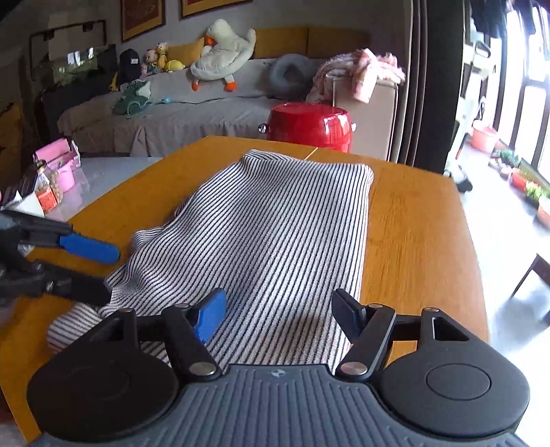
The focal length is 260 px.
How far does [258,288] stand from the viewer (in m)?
0.174

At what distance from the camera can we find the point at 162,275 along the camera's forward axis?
189 mm

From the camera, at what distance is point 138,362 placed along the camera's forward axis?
5.4 cm

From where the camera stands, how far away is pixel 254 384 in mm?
50

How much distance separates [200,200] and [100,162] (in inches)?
37.73

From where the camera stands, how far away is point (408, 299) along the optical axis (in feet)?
0.647

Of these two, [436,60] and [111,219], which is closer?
[111,219]

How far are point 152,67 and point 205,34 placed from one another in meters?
0.683

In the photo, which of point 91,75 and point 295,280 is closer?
point 295,280

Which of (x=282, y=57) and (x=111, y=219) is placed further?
(x=282, y=57)

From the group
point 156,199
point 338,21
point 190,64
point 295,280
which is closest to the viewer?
point 295,280

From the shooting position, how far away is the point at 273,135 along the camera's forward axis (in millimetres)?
711

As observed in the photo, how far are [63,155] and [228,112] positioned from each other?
851mm

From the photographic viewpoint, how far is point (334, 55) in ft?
4.455

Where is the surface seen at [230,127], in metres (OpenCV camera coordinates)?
(-0.221, -0.489, 1.097)

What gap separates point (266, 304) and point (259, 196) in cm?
13.1

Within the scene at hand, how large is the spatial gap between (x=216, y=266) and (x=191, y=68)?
6.472 feet

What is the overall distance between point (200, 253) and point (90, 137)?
2124 mm

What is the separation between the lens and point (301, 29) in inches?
52.83

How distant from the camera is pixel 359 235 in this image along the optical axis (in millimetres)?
218

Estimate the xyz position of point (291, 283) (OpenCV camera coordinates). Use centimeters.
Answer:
(0.9, 3.5, 17.9)

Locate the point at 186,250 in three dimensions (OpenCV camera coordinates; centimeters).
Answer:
(-7.7, 1.4, 20.6)

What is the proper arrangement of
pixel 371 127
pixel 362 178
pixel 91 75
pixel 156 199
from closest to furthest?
pixel 362 178, pixel 156 199, pixel 371 127, pixel 91 75
